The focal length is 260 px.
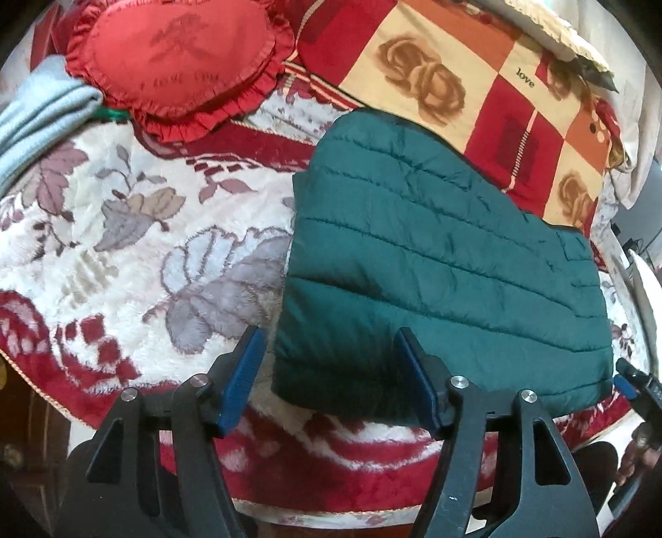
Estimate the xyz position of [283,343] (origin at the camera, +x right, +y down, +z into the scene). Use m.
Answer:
(-0.024, 0.039, 0.132)

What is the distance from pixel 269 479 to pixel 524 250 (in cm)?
26.4

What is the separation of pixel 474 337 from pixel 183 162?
0.415 metres

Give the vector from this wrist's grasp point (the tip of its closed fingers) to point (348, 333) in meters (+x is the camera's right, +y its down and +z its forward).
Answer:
(0.011, -0.002, 0.001)

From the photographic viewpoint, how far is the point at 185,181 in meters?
0.292

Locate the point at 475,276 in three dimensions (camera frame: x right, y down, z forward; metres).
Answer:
(0.099, 0.004, 0.151)

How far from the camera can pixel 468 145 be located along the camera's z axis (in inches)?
15.58

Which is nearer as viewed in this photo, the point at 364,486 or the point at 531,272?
the point at 364,486

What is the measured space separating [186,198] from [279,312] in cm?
19.5

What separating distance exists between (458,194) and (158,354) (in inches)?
10.53

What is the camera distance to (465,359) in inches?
5.01

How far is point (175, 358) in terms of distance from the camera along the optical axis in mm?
158

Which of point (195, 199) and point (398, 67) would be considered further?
point (398, 67)

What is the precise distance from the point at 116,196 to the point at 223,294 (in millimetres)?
240

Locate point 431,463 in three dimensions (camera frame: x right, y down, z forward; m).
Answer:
(0.086, 0.158, 0.153)

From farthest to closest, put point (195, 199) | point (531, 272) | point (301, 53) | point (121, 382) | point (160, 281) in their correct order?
1. point (301, 53)
2. point (195, 199)
3. point (160, 281)
4. point (531, 272)
5. point (121, 382)

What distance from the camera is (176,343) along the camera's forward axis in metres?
0.164

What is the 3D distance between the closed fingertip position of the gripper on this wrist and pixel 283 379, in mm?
36

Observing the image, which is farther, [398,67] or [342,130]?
[398,67]

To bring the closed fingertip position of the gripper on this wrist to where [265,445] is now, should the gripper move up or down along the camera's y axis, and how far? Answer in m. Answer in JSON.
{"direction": "down", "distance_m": 0.084}

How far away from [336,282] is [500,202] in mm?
178

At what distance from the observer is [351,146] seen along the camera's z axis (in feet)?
0.596

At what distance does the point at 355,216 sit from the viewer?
0.155m

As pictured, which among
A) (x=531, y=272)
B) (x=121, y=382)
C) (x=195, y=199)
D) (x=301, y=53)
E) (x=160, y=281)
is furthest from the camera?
(x=301, y=53)

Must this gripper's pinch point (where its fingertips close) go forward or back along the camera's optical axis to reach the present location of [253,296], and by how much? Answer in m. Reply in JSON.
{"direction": "forward", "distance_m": 0.060}

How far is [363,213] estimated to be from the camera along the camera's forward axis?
0.515 ft

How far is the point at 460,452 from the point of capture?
46mm
